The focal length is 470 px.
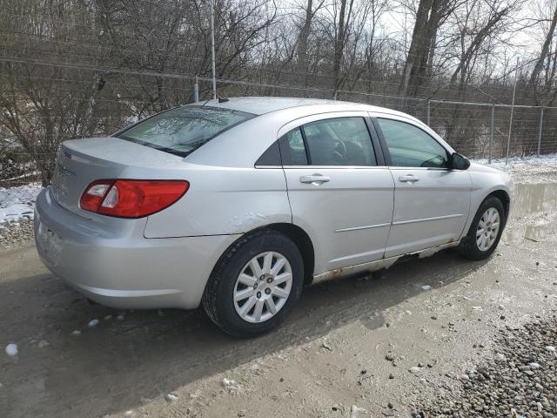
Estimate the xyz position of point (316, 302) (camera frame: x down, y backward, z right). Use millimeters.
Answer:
(755, -3807, 305)

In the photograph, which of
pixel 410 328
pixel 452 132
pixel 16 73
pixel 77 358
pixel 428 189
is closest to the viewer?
pixel 77 358

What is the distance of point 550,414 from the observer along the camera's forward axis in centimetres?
259

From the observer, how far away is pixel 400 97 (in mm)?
10539

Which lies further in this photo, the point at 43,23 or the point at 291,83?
the point at 291,83

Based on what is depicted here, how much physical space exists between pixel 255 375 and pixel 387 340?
3.36ft

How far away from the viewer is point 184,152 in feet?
9.83

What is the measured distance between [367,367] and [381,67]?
10.8 metres

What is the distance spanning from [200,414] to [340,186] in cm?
177

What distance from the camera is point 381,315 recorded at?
3.64 m

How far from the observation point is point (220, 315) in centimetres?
297

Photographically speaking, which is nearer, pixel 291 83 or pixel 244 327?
pixel 244 327

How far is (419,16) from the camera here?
13789mm

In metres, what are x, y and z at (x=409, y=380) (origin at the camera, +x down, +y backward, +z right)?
(1.03, -2.83, 0.79)

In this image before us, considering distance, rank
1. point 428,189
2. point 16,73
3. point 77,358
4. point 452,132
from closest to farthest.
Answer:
point 77,358 < point 428,189 < point 16,73 < point 452,132

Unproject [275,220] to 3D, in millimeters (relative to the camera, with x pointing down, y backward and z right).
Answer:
(76, -3047, -20)

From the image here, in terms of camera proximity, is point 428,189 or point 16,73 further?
point 16,73

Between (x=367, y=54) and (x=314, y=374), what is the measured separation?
1083 cm

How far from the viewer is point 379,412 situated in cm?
254

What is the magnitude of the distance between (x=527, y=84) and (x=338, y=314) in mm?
15016

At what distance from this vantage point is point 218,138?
3059 mm

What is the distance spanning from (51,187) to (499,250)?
15.2 ft

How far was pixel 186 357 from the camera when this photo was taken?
9.66 feet
